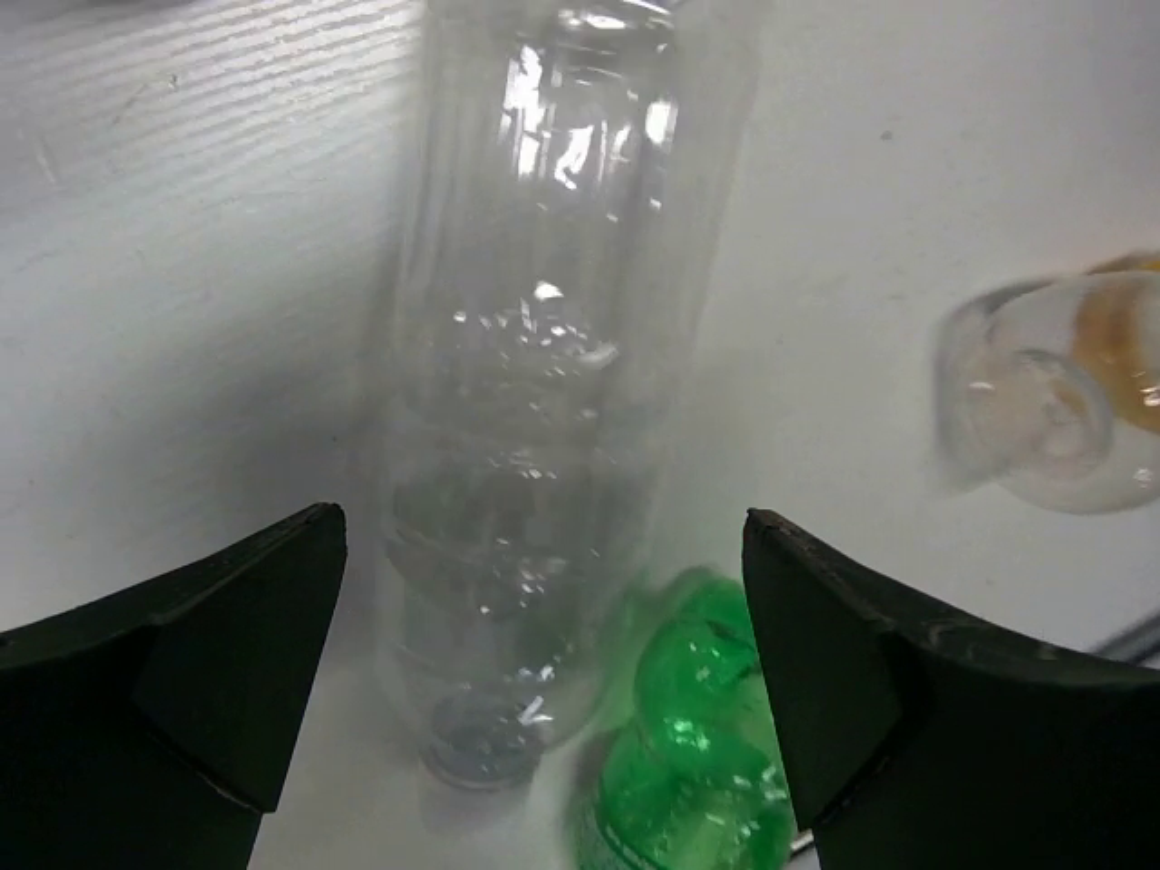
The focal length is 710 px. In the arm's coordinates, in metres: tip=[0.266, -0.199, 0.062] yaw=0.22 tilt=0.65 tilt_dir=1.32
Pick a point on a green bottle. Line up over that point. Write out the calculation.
Green bottle: pixel (698, 744)
Going straight down, the gripper lands at: (489, 452)
Offset right in the picture ≈ 0.042 m
Offset up in the picture ≈ -0.070 m
Picture right, in the arm's axes = (cos(yaw), sin(yaw)) = (cos(0.22), sin(0.22)) = (0.976, 0.218)
Picture up, in the arm's axes = (-sin(yaw), cos(yaw)) = (-0.218, 0.976)
Move = offset right × picture right + offset up × picture up = 0.042 × (0.976, 0.218) + (-0.070) × (-0.218, 0.976) = (0.056, -0.059) m
New position = tip + move = (0.266, -0.199) + (0.056, -0.059) = (0.322, -0.258) m
Distance to move = √(0.056² + (-0.059)²) = 0.081 m
Already lined up (within 0.02 m)? 0.081 ≥ 0.02, so no
